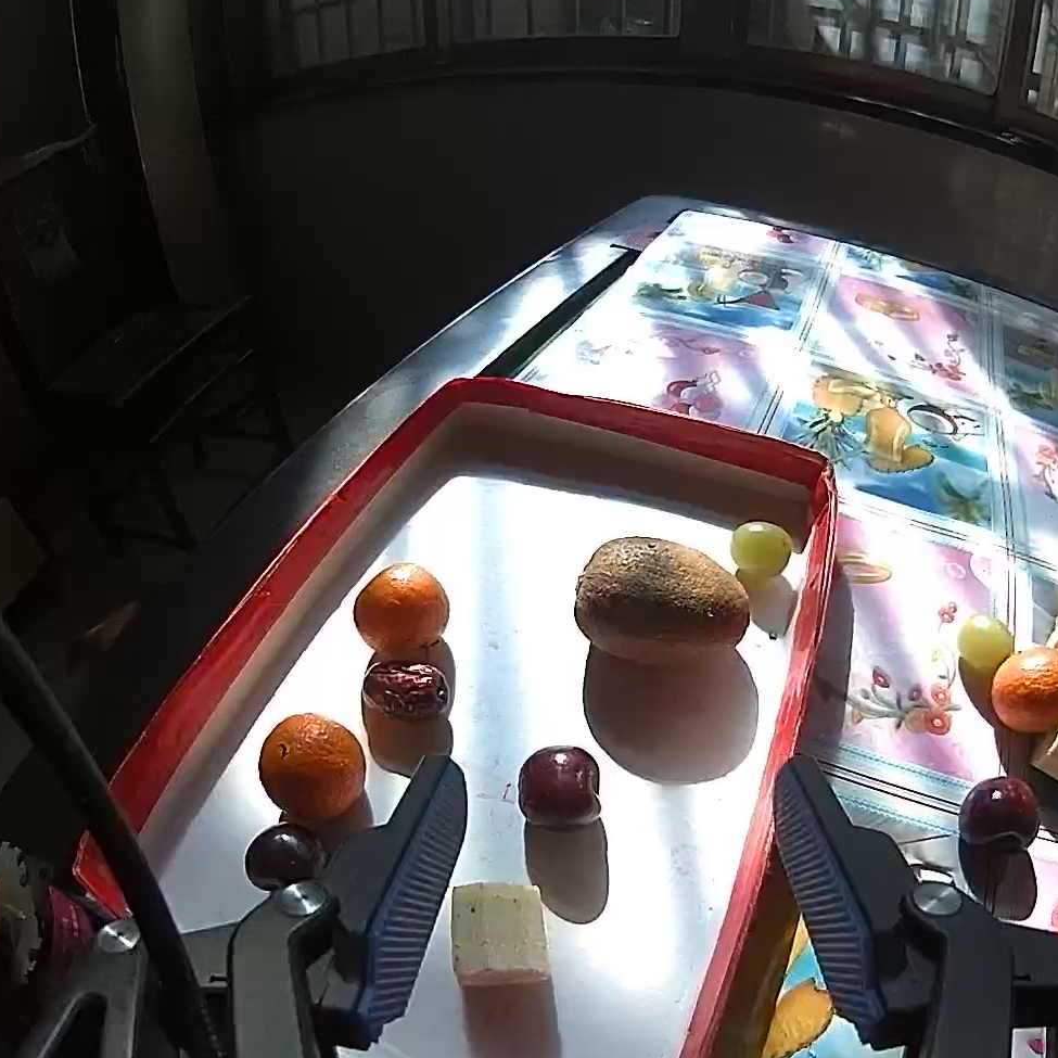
The red-rimmed white tray located at [497, 485] stays where it is. Does the green grape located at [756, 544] need to be moved left or right to reach it?
Left
The kiwi narrower than 1 inch? Reply YES or NO.
NO
